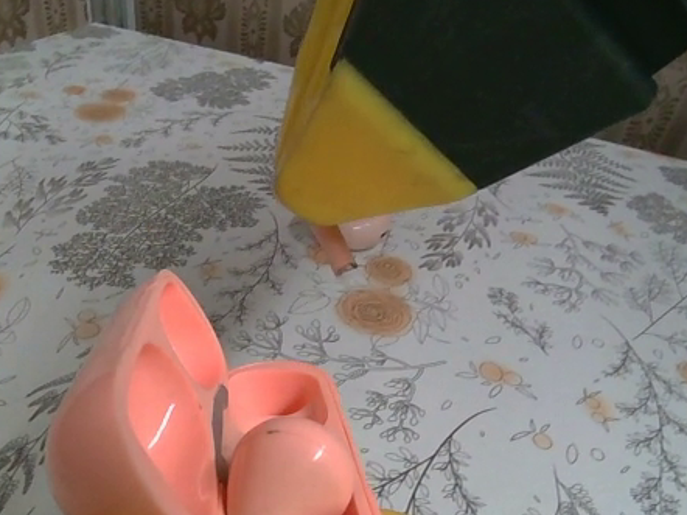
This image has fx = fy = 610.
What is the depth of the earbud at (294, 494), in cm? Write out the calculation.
Physical span ≈ 1.4 cm
Edge pixels: (227, 494), (352, 494)
Span in pixels = 352 - 227 = 125 px
Distance = focal length × physical span / span in pixels = 610 × 1.4 / 125 = 6.8 cm
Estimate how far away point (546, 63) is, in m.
0.099
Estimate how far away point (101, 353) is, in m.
0.072
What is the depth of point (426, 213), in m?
0.401
